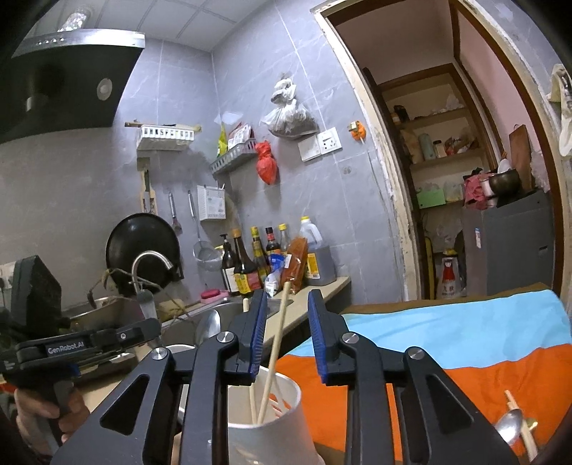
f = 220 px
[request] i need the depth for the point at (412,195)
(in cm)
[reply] 133.3
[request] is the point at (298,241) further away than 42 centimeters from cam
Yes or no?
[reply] yes
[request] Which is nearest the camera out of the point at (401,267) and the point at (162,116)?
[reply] point at (401,267)
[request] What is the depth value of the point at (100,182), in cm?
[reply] 61.3
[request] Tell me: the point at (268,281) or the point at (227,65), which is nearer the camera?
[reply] point at (268,281)
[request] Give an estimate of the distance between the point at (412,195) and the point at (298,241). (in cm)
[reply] 104.8
